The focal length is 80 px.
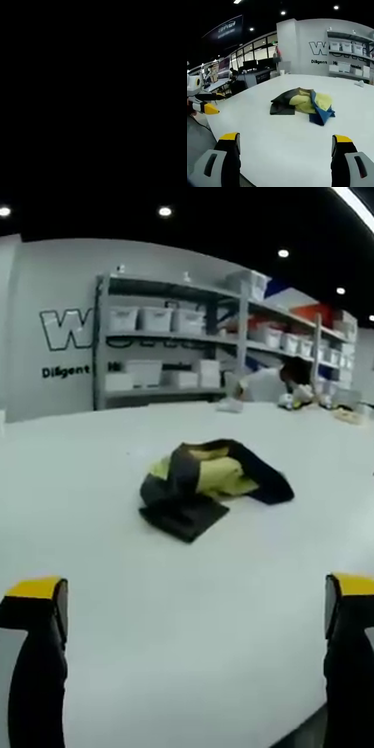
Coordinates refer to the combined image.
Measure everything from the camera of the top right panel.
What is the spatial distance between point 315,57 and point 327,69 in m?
0.541

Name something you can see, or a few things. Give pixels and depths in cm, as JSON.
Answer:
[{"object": "large white table", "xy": [284, 144], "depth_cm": 20.6}]

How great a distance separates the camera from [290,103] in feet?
1.216

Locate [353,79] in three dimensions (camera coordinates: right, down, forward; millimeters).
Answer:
(2179, -482, 1744)

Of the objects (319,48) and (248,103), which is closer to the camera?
(248,103)

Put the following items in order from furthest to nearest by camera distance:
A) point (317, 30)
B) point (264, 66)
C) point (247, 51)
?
point (247, 51)
point (264, 66)
point (317, 30)

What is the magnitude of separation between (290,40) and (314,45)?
806 mm

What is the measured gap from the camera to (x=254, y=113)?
0.370 metres

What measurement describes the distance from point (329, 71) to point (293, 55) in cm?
129.6

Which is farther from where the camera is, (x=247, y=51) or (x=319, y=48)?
(x=247, y=51)

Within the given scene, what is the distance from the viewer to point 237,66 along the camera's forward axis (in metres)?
5.243

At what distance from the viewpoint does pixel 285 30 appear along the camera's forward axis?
89.11 inches

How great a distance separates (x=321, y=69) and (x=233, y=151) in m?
2.856

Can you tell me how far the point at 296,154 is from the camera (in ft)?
0.551

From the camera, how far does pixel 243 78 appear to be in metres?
2.567

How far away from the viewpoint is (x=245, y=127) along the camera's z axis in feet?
0.931

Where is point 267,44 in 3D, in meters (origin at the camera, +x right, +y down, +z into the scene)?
(-0.698, -2.454, 3.616)

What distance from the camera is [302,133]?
23.6cm
